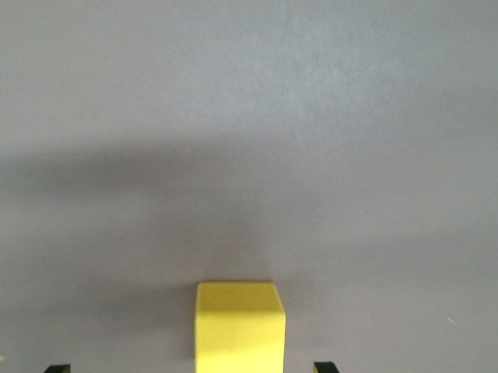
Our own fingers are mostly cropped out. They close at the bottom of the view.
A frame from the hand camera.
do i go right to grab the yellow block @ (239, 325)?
Yes

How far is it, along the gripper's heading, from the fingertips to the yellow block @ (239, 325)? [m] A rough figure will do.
0.06

